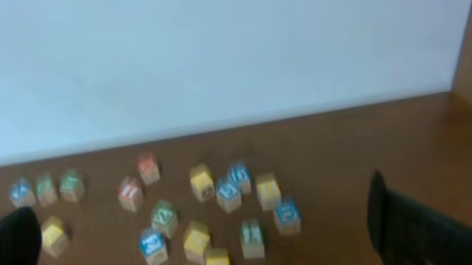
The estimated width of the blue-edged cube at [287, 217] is 3.8 cm.
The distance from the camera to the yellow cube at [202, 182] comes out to 55.0 cm.
